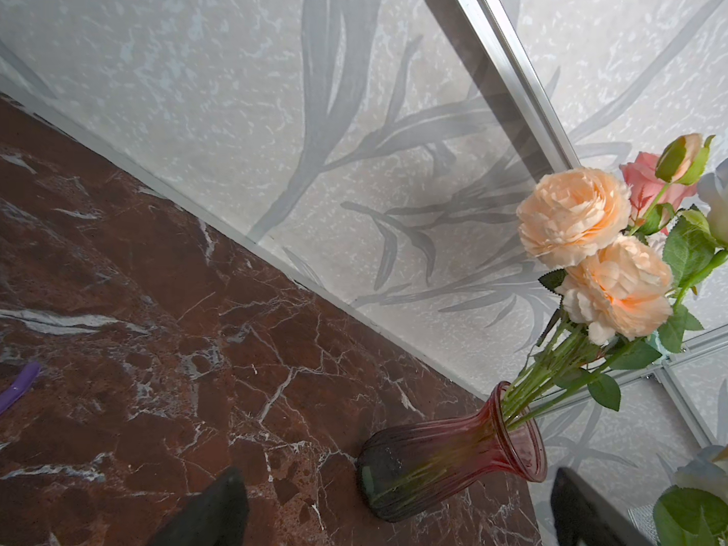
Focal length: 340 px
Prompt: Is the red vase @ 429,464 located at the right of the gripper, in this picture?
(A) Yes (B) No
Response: (A) Yes

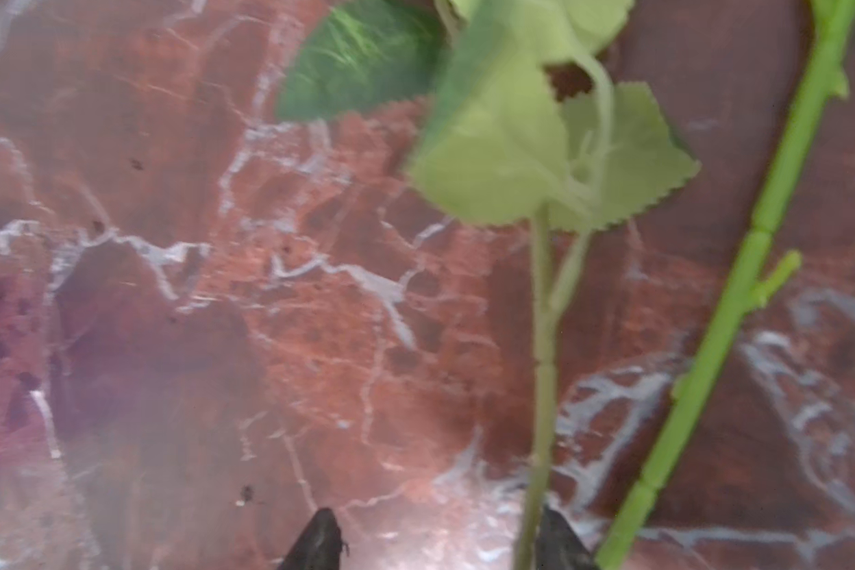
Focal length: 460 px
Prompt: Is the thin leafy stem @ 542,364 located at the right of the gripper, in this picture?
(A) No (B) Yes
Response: (B) Yes

